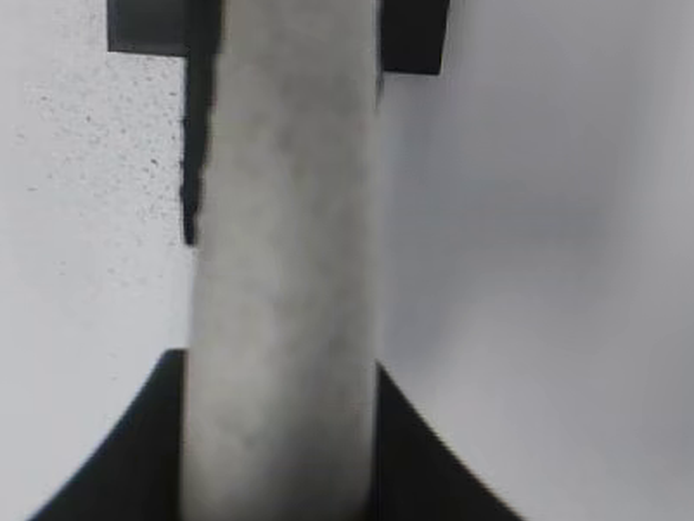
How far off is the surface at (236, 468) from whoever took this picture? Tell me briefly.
Roughly 8.8 centimetres.
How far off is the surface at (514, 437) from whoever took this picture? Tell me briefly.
Roughly 25.4 centimetres.
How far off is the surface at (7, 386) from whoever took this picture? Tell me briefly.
Roughly 23.4 centimetres.
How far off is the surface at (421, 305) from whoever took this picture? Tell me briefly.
Roughly 23.3 centimetres.
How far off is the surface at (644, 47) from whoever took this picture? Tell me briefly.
Roughly 20.7 centimetres.
